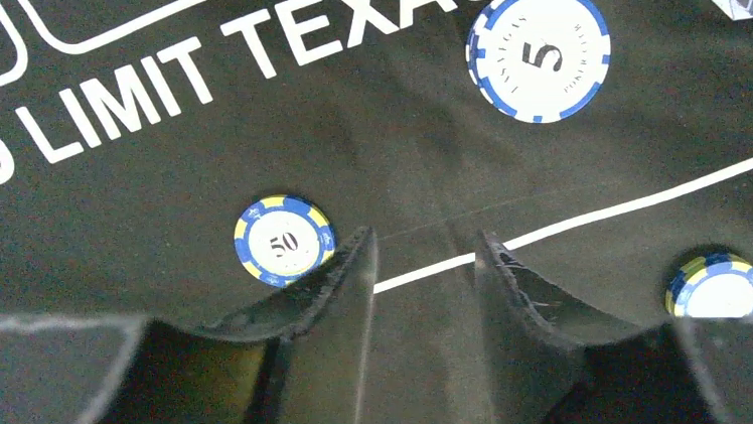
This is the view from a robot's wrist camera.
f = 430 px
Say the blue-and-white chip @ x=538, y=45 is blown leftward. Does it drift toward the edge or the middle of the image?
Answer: the middle
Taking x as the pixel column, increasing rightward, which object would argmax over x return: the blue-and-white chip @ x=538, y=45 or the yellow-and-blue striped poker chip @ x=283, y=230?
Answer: the blue-and-white chip
